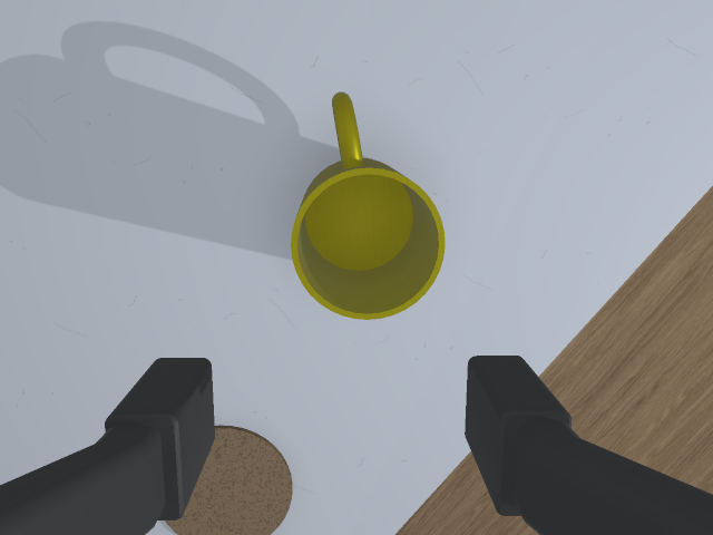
Question: How far would I have to move to get from pixel [707, 294] to the coaster at [238, 487] in a straight line? A rough figure will do.
Answer: roughly 0.99m

Question: I'd like the distance from the camera to the mug at [365, 232]. A rough figure will do.
Answer: Its depth is about 0.38m.

Question: Could you estimate how far the coaster at [238, 487] is from the camera? A rough figure will do.
Answer: About 0.41m from the camera.

Question: How far off is pixel [355, 474] from the mug at [365, 232]? A rough figure will do.
Answer: Around 0.17m, point to point.

Question: When you look at this picture and think about how far things are from the camera, which would you say is nearer, pixel [185, 235] or pixel [569, 347]?
Answer: Pixel [185, 235], I think.

Question: As seen in the photo, which lies farther from the camera: pixel [707, 294] or pixel [119, 322]?
Answer: Pixel [707, 294] is more distant.

